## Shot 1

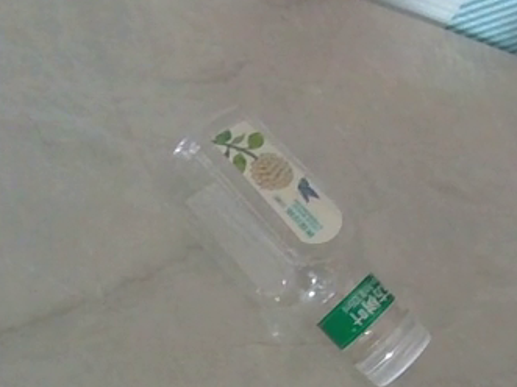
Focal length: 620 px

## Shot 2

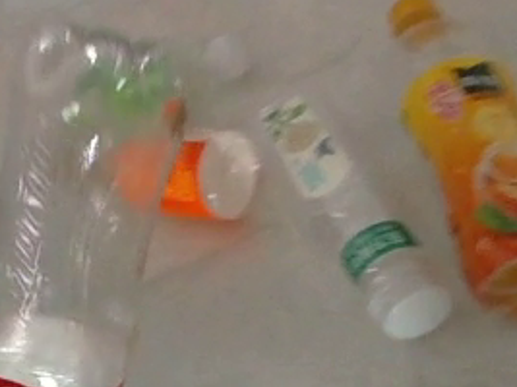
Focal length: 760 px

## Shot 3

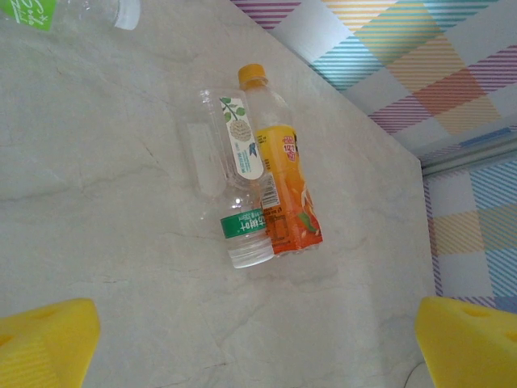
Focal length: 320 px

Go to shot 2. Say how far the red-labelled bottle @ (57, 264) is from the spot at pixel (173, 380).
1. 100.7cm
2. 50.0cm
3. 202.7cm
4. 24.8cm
4.

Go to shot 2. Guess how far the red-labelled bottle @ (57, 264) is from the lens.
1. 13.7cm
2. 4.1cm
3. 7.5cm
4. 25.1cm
4.

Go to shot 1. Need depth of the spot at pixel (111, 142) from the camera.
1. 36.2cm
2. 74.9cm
1.

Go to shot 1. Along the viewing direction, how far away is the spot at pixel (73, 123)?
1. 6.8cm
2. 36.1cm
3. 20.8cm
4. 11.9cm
2.

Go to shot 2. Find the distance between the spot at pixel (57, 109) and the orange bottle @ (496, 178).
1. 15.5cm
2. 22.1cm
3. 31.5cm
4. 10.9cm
2.

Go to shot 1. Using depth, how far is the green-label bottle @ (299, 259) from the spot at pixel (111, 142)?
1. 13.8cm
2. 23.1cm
1.

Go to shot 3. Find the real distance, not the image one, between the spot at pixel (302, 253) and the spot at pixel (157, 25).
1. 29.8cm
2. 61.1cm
1.

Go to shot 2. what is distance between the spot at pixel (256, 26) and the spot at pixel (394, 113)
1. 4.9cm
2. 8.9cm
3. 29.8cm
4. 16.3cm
4.

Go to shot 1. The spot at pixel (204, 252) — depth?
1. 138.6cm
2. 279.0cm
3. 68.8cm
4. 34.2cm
4.

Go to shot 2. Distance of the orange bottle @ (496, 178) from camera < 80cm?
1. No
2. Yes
2.

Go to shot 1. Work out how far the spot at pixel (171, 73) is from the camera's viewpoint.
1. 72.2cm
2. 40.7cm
2.

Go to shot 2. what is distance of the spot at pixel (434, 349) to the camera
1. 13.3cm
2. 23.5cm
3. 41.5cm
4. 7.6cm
3.

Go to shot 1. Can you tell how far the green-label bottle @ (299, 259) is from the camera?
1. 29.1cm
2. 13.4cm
1.

